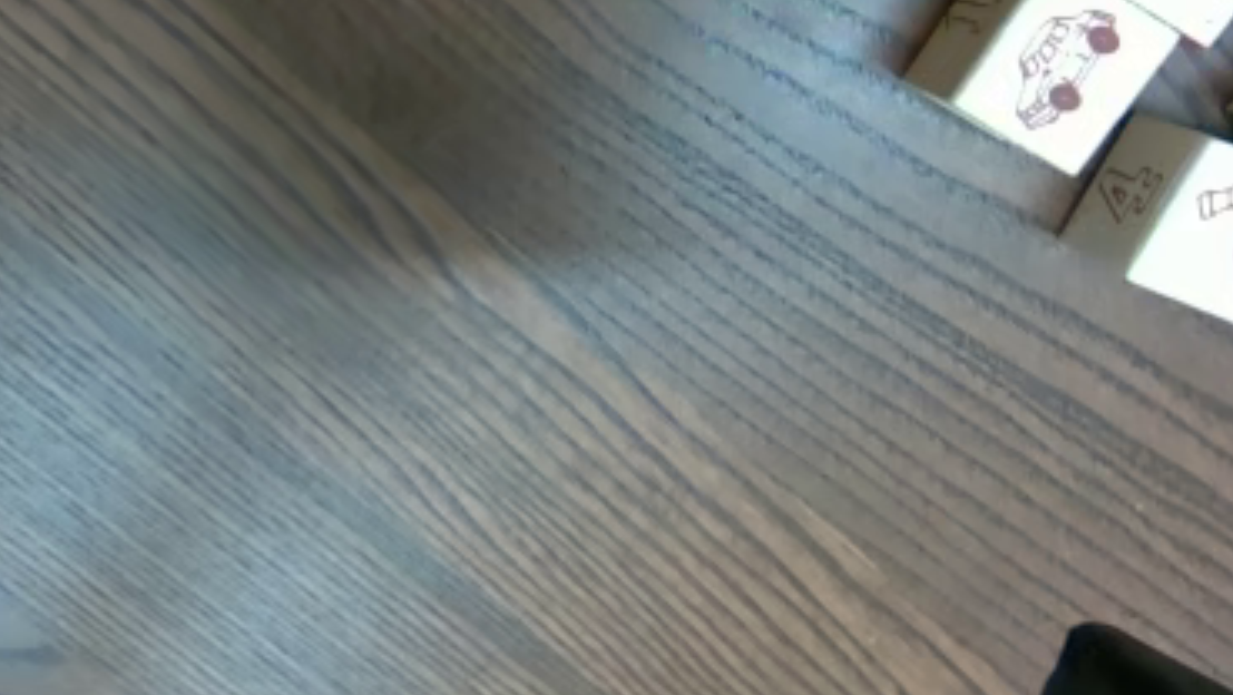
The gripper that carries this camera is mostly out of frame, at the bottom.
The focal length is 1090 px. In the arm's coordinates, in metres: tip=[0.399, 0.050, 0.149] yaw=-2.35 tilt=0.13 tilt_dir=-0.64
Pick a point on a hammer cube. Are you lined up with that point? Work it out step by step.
Hammer cube: at (1204, 215)
Spot straight below the gripper: (478, 225)
Error right in the image ≈ 0.140 m
Error up in the image ≈ 0.013 m
Image right, in the arm's axes = (cos(yaw), sin(yaw)) = (cos(-2.35), sin(-2.35)) = (-0.703, -0.711)
Image up, in the arm's axes = (-sin(yaw), cos(yaw)) = (0.711, -0.703)
Move = error right × image right + error up × image up = 0.140 × (-0.703, -0.711) + 0.013 × (0.711, -0.703) = (-0.089, -0.109) m
Goal = tip + move = (0.399, 0.050) + (-0.089, -0.109) = (0.310, -0.059) m
Distance to move = √((-0.089)² + (-0.109)²) = 0.141 m
Lined up (within 0.02 m)? 0.141 ≥ 0.02, so no
